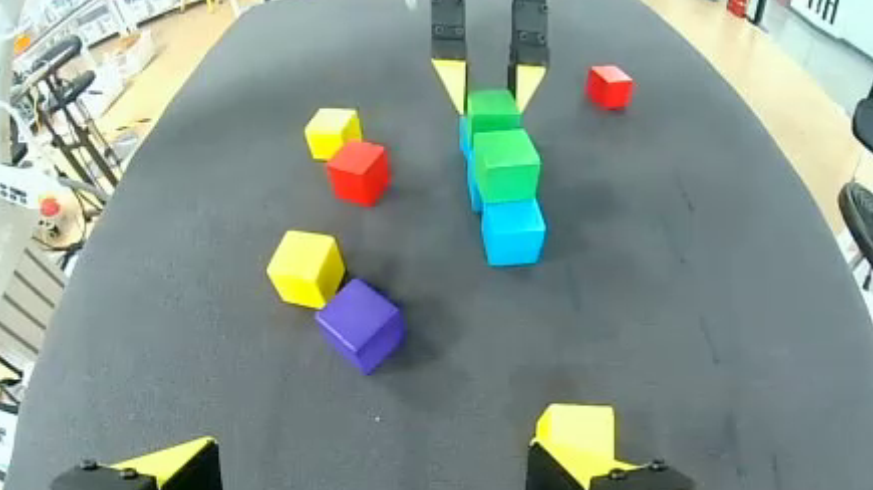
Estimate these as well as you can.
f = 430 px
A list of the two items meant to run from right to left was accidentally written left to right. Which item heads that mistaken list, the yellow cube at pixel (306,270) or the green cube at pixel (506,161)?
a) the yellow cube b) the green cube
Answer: a) the yellow cube
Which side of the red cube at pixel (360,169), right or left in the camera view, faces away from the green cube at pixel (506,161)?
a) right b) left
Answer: b) left
